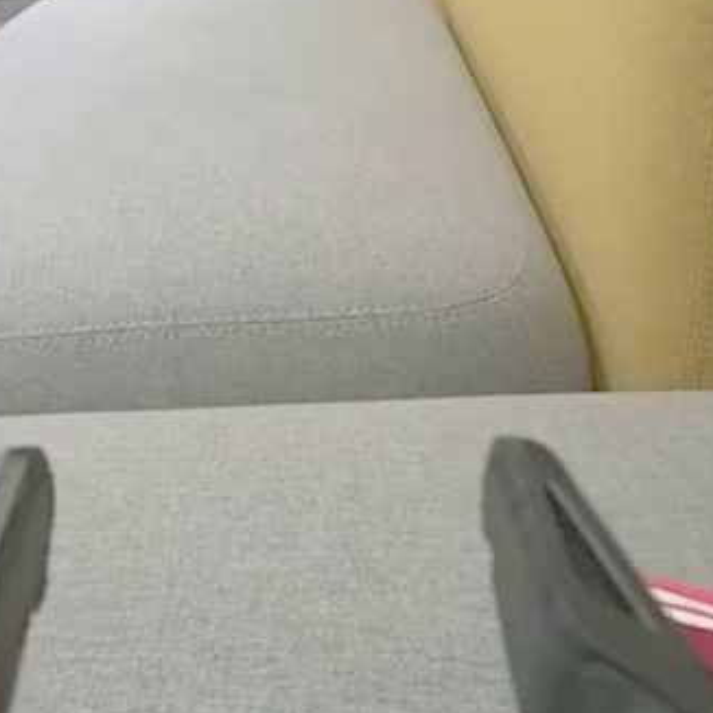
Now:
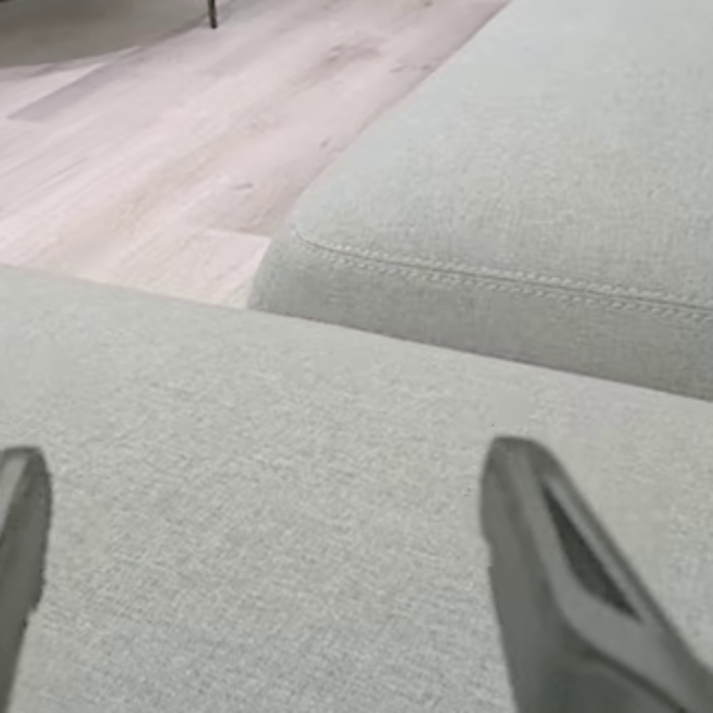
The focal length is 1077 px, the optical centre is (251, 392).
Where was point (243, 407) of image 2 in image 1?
out of view
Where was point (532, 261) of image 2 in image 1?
out of view
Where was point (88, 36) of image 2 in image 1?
out of view
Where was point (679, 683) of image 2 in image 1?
on the gripper
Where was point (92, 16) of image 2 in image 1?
out of view
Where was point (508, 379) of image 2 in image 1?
out of view
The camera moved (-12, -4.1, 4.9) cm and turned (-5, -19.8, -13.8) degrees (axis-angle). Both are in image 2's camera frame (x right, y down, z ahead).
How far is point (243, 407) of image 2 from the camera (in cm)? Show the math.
Same point in image 1: out of view, so can't triangulate
Depth ≈ 42.1 cm
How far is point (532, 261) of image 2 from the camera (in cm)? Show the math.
Same point in image 1: out of view, so can't triangulate
Depth ≈ 59.0 cm
